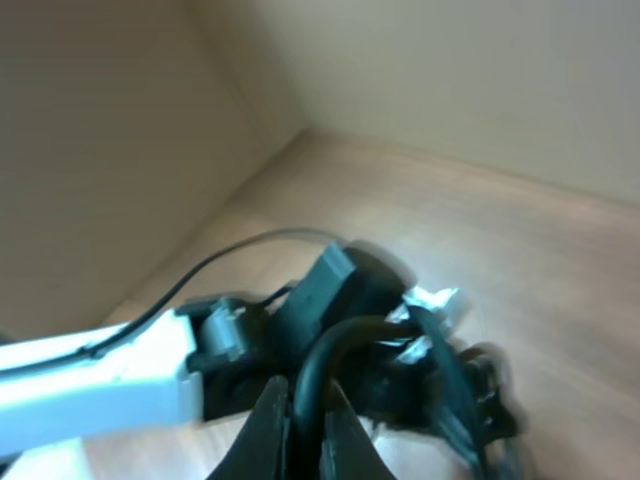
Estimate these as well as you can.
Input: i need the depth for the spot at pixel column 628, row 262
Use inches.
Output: roughly 21.5 inches
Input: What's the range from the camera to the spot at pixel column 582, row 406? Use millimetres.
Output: roughly 469 millimetres
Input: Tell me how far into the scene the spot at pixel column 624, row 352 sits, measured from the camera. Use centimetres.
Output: roughly 48.5 centimetres
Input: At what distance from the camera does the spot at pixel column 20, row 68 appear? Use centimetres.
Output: roughly 66.2 centimetres
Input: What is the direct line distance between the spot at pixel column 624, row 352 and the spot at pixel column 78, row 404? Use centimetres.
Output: roughly 53.4 centimetres
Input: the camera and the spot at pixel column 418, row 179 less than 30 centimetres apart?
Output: nope
